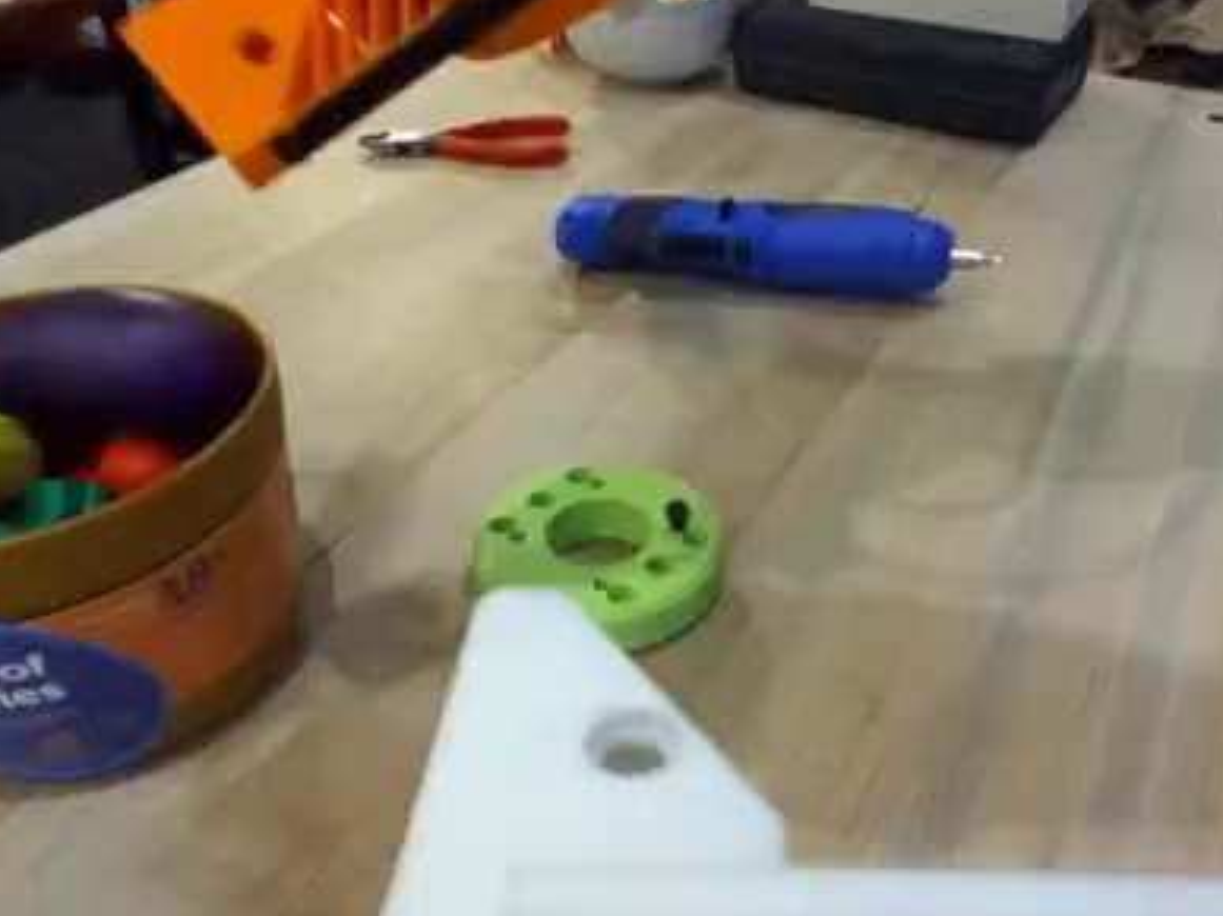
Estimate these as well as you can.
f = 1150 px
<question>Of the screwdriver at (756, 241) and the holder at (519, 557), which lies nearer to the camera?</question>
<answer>The holder.</answer>
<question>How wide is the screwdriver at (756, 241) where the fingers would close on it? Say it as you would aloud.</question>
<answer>Five centimetres.</answer>
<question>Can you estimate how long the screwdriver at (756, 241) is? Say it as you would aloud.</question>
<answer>Twenty-four centimetres.</answer>
